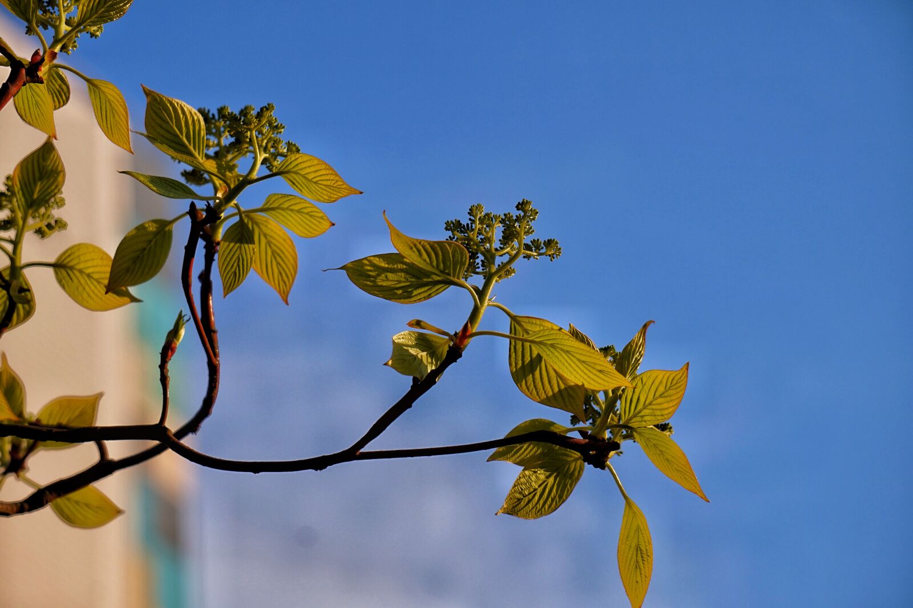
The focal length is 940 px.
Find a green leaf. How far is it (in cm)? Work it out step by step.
Location: (395, 278)
Edge pixels: (333, 268), (445, 289)
Size in the image = √((445 - 333)² + (289 - 268)²) = 114 px
Real size ≈ 5.6 cm
Distance = focal length × real size / size in the image = 940 × 5.6 / 114 = 46.2 cm
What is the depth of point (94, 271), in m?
0.551
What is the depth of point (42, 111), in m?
0.549
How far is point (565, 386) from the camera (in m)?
0.466
